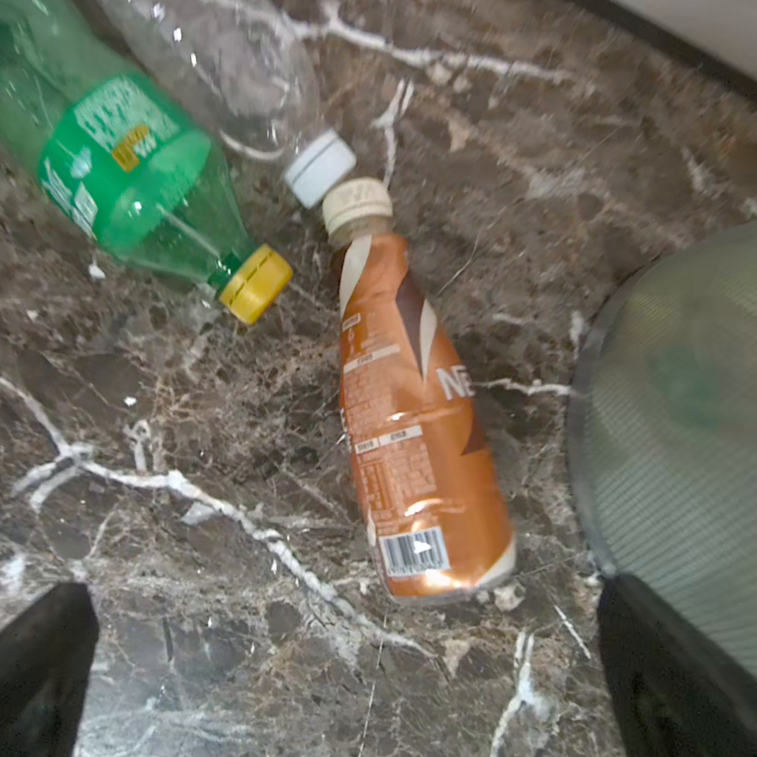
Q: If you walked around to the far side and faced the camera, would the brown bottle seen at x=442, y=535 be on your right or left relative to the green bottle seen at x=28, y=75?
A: Left.
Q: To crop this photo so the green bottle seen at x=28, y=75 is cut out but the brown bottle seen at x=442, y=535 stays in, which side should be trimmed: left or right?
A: Left.
